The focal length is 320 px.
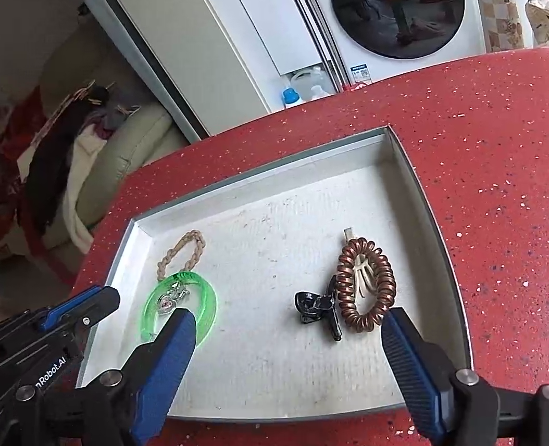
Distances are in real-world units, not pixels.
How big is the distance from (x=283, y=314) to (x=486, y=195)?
17.4 cm

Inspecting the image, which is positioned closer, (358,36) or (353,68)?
(358,36)

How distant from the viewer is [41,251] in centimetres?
108.4

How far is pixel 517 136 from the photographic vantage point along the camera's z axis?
0.714ft

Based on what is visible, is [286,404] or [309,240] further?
[309,240]

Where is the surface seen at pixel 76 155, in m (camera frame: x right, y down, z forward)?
(-0.717, -0.248, 0.981)

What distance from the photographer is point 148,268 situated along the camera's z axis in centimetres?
32.4

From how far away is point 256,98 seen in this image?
1.008 metres

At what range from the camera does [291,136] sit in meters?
0.370

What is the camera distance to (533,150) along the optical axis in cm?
20.2

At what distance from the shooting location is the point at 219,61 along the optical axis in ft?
2.994

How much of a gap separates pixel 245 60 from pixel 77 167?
0.681 meters

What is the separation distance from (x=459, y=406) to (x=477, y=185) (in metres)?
0.200

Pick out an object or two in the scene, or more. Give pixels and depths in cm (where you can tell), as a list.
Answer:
- green bangle (205,293)
- copper coil hair tie (366,282)
- beige braided bracelet (184,251)
- white tray (265,181): 29.4 cm
- small silver charm (171,298): 26.4 cm

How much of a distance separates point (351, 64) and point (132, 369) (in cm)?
126.8

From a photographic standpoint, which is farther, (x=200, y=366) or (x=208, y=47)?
(x=208, y=47)

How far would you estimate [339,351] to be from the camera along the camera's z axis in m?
0.180

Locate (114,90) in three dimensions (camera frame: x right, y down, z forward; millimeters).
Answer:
(-688, -570, 1167)
